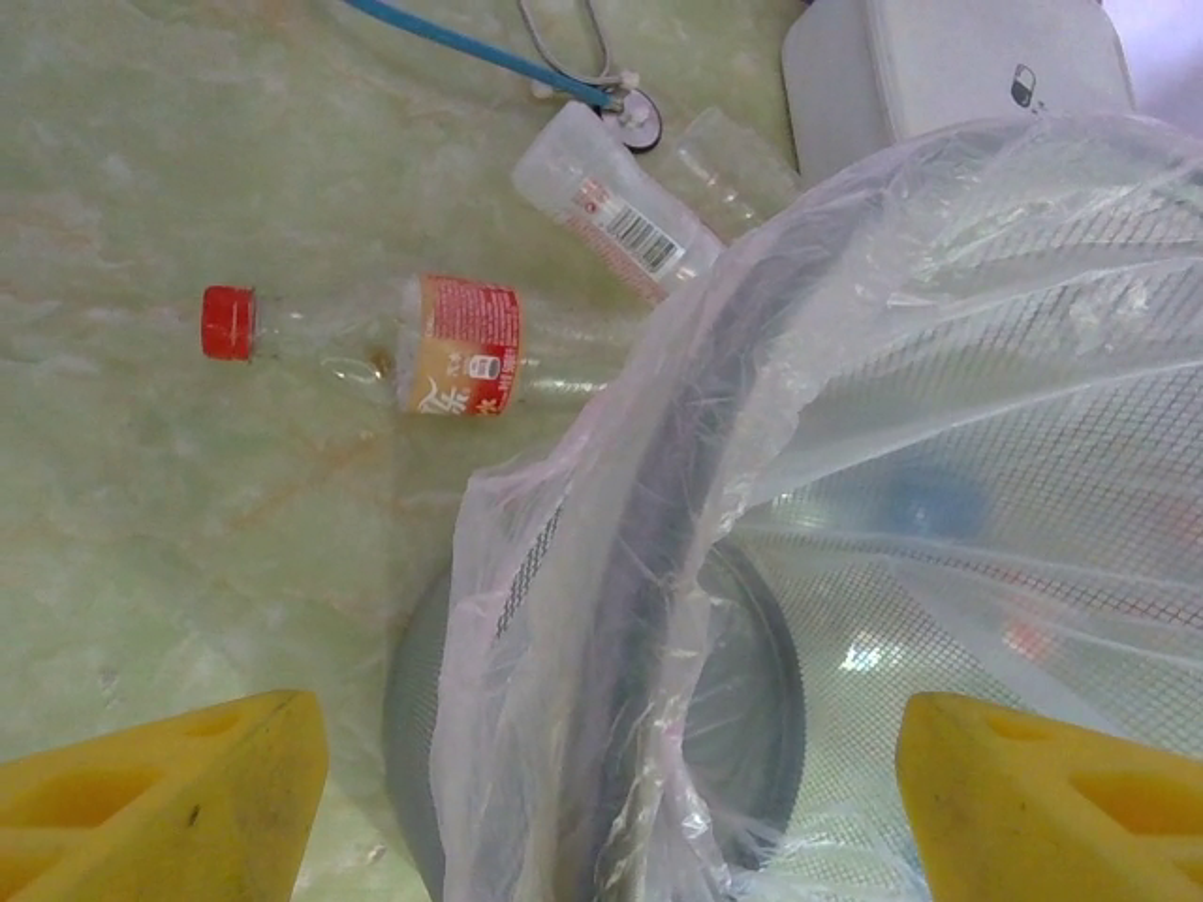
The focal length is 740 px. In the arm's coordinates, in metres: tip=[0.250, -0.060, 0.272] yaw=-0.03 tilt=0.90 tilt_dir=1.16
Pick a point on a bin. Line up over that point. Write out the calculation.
Bin: at (621, 564)
Where the gripper would land: (610, 681)
Gap right in the image ~ -0.007 m
Gap up in the image ~ 0.012 m
Image right, in the arm's axes = (cos(yaw), sin(yaw)) = (cos(-0.03), sin(-0.03)) = (1.000, -0.030)
Image up, in the arm's axes = (-sin(yaw), cos(yaw)) = (0.030, 1.000)
Move = gap right * image right + gap up * image up = -0.007 * (1.000, -0.030) + 0.012 * (0.030, 1.000) = (-0.007, 0.012) m
New position = tip + move = (0.250, -0.060) + (-0.007, 0.012) = (0.243, -0.048) m
Distance to move = sqrt((-0.007)**2 + 0.012**2) = 0.014 m
Lined up before the move (within 0.02 m)? 0.014 < 0.02, so yes
